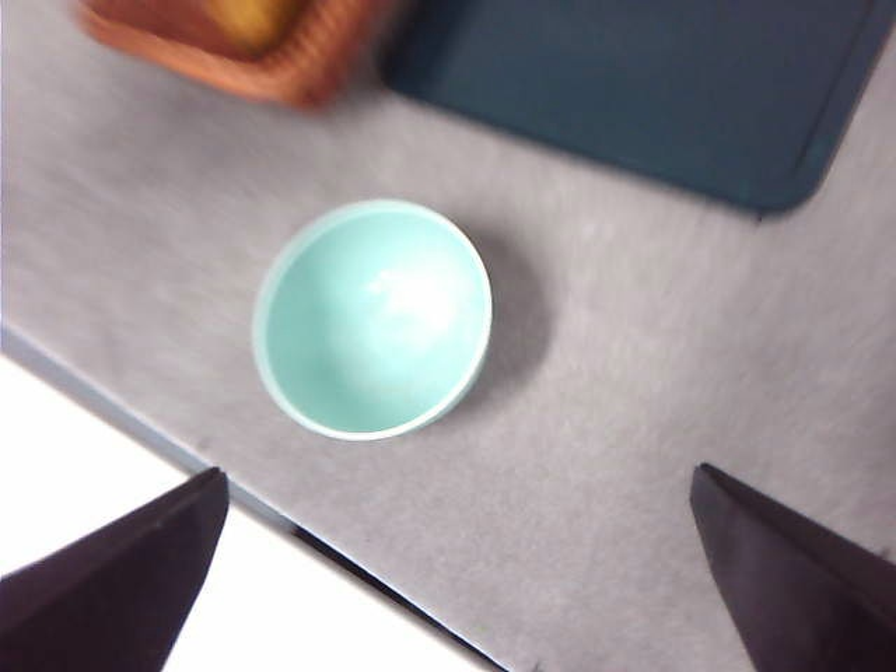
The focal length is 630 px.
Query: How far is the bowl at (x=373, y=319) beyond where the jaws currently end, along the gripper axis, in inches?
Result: 9
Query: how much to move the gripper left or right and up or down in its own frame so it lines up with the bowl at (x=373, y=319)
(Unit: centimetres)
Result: left by 5 / down by 5
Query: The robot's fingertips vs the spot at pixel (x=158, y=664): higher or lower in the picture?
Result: higher
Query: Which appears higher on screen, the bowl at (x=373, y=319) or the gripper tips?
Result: the bowl at (x=373, y=319)
